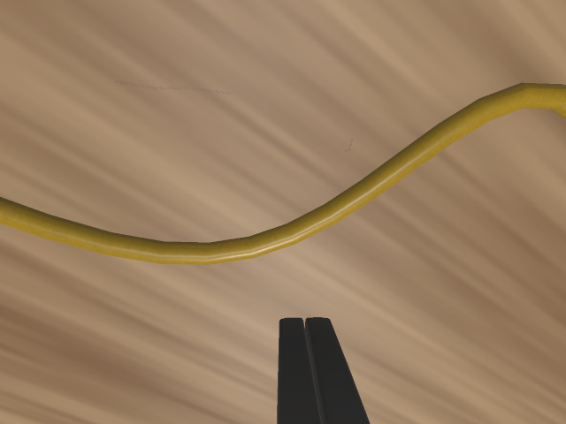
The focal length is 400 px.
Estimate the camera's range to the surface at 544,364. 4.6 in.
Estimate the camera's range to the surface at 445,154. 3.4 in.
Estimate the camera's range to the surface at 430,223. 3.6 in.
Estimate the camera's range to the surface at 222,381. 4.3 in.
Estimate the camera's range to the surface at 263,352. 4.1 in.
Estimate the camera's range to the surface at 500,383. 4.7 in.
